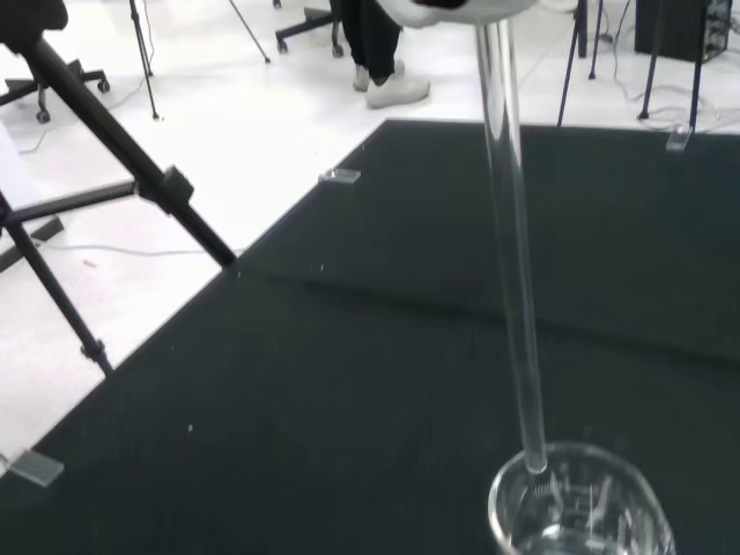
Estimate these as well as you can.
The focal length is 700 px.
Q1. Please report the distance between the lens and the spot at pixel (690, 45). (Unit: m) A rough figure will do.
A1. Its depth is about 2.6 m.

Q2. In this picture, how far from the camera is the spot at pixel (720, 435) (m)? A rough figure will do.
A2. Roughly 0.4 m from the viewpoint.

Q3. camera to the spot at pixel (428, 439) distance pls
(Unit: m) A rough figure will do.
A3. 0.5 m from the camera.

